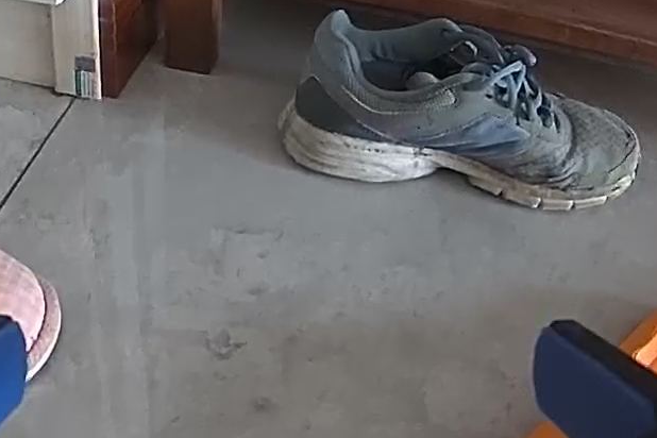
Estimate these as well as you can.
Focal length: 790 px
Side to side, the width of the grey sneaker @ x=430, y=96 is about 9.3 centimetres.
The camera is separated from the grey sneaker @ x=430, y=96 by 46.8 centimetres.
